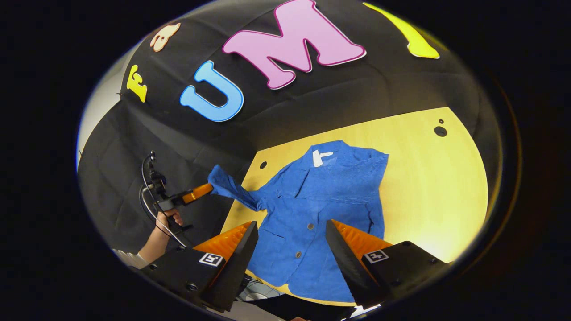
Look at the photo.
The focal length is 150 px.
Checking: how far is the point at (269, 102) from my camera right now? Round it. Depth: 51 centimetres.
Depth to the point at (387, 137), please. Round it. Roughly 41 centimetres.
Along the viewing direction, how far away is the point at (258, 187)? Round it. Around 71 centimetres.
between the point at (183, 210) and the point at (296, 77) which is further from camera Looks like the point at (183, 210).
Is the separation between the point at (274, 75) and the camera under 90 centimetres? yes
